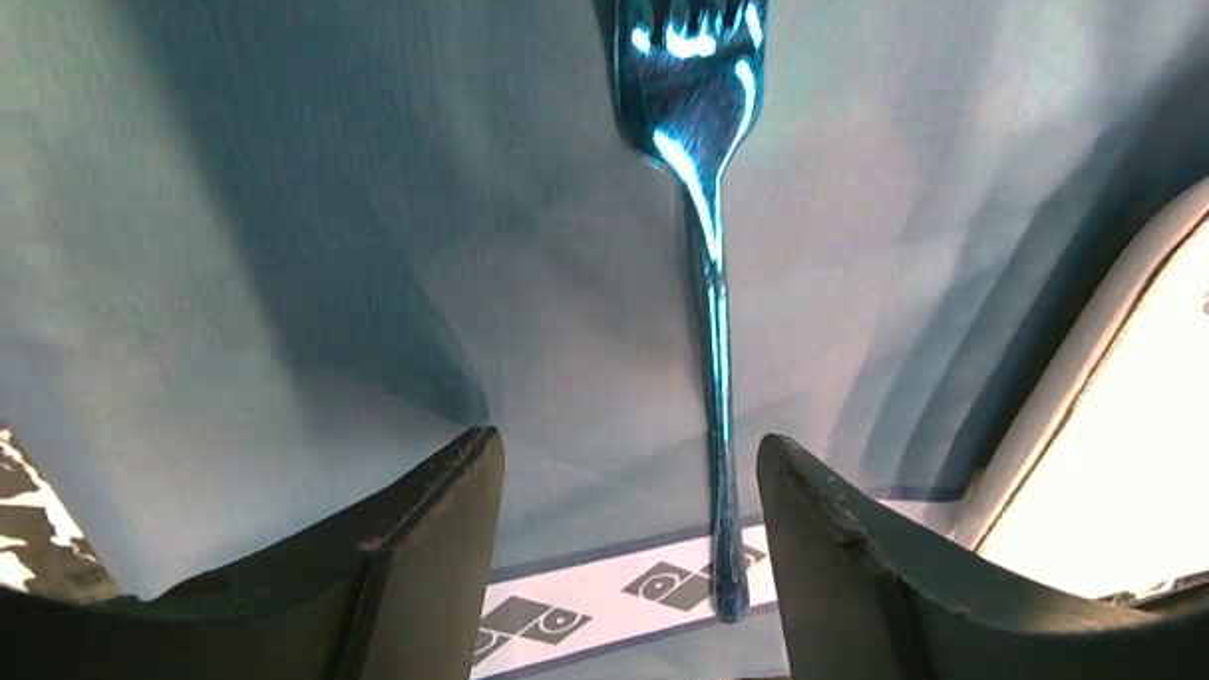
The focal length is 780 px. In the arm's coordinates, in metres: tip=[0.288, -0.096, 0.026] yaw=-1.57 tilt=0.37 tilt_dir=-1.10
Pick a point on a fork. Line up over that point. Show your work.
Fork: pixel (687, 80)
Spot straight below the gripper: (606, 400)
Gap right in the image ≈ 0.013 m
Gap up in the image ≈ 0.067 m
Image right, in the arm's axes = (cos(yaw), sin(yaw)) = (cos(-1.57), sin(-1.57)) = (0.001, -1.000)
Image up, in the arm's axes = (-sin(yaw), cos(yaw)) = (1.000, 0.001)
Move = gap right × image right + gap up × image up = 0.013 × (0.001, -1.000) + 0.067 × (1.000, 0.001) = (0.067, -0.013) m
Goal = tip + move = (0.288, -0.096) + (0.067, -0.013) = (0.355, -0.109) m
Length of the move = √(0.067² + (-0.013)²) = 0.068 m
Lined up already (within 0.02 m)? 0.068 ≥ 0.02, so no
